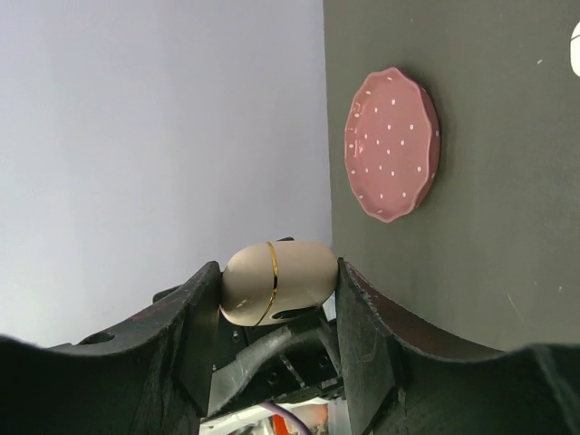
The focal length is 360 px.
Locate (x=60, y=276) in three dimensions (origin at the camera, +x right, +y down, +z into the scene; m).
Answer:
(-0.398, 0.098, 0.610)

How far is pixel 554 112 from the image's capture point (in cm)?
27.8

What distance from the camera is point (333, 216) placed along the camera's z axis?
2.247ft

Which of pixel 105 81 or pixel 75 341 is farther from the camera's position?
pixel 75 341

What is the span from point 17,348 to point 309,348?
0.167 meters

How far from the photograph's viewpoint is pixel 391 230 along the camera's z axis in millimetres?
507

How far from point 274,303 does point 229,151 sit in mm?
565

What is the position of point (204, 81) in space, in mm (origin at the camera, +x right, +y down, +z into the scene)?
(-153, -250, 633)

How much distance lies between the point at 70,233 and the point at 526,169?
0.658 meters

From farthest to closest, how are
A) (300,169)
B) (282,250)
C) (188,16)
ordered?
(300,169) > (188,16) > (282,250)

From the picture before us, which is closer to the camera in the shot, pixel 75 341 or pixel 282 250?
pixel 282 250

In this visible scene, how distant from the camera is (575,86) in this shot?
261 millimetres

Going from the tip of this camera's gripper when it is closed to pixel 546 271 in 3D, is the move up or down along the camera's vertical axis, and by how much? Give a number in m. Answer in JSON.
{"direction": "down", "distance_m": 0.023}

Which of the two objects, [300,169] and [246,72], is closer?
[246,72]

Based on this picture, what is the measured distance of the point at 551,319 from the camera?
29.9cm

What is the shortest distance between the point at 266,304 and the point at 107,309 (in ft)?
2.023

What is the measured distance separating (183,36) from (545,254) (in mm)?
616

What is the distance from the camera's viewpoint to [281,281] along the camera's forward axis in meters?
0.133

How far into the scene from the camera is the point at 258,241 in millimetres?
715

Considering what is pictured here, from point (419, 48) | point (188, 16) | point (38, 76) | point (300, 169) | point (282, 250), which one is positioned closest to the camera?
point (282, 250)

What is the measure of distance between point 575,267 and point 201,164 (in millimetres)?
559

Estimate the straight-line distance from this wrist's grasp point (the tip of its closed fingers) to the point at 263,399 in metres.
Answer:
0.093

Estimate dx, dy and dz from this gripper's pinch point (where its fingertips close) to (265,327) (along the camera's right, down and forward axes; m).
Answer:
(-0.011, 0.044, 0.065)

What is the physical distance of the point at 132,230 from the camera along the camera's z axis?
0.635 meters

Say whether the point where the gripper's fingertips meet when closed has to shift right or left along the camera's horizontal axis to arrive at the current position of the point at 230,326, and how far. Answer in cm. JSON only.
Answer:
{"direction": "left", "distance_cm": 3.3}

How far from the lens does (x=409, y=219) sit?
1.531 feet

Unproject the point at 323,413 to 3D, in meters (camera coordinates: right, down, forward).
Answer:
(0.079, 0.448, 0.817)
